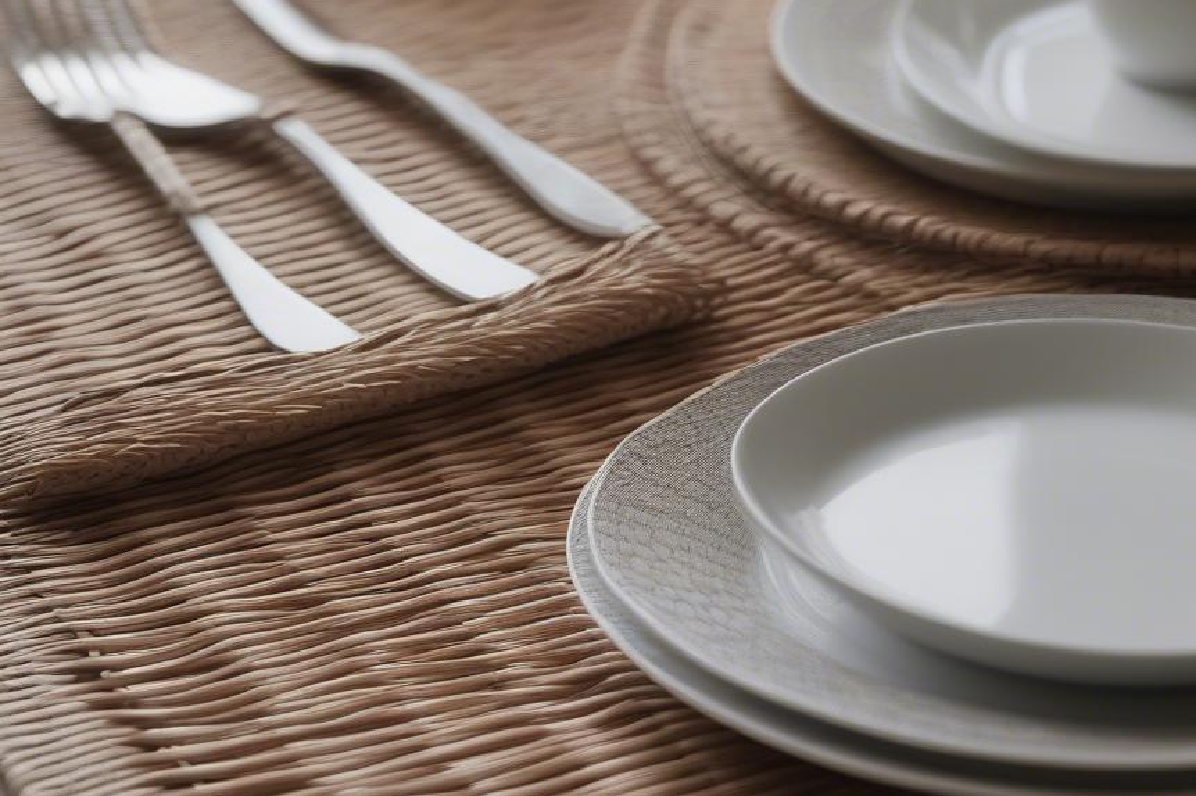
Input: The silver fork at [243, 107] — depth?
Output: I'd say 931 mm.
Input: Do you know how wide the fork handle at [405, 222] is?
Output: That'd be about 15 mm.
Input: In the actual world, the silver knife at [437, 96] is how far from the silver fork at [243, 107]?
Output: It comes to 64 mm.
